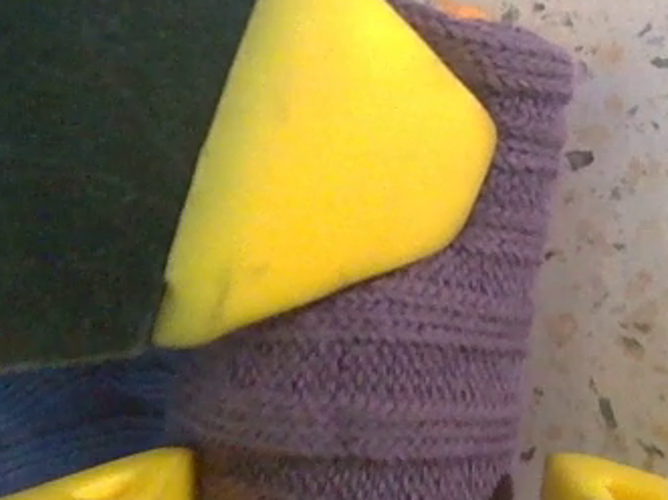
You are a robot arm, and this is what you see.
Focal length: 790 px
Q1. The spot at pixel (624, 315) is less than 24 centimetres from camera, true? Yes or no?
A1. Yes.

